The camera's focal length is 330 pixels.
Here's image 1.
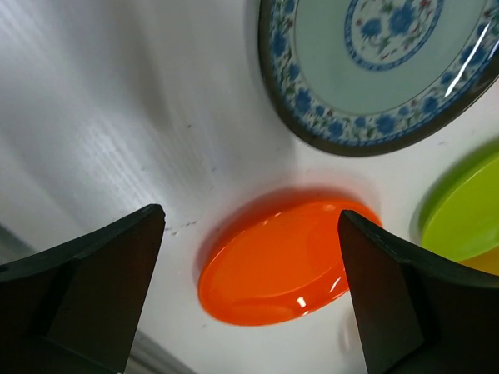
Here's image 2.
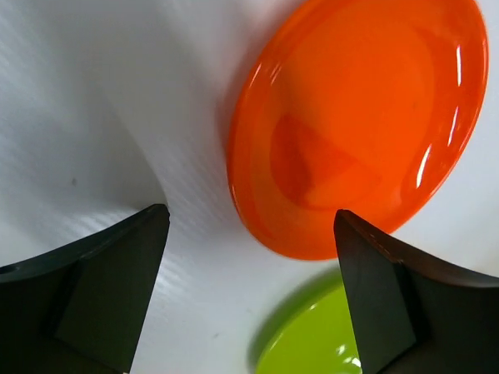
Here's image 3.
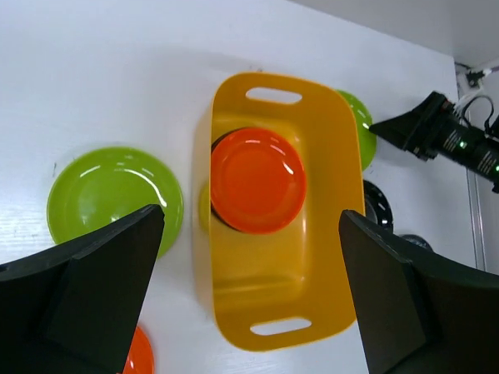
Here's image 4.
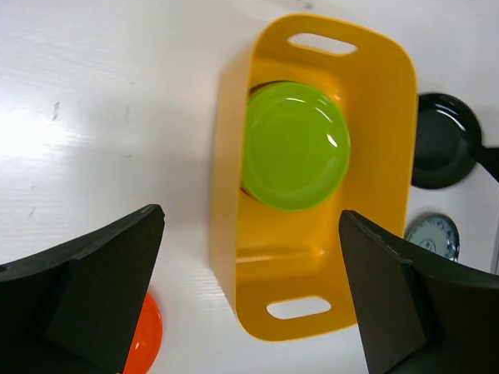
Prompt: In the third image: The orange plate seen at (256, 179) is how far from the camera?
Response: 45.7 centimeters.

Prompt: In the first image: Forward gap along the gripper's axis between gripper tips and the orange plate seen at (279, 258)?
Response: 3.2 centimeters.

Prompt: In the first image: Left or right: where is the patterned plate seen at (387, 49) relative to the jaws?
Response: Right.

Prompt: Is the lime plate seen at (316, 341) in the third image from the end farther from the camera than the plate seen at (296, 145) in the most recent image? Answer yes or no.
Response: No.

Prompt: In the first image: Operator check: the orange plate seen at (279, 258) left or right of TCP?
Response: Right.

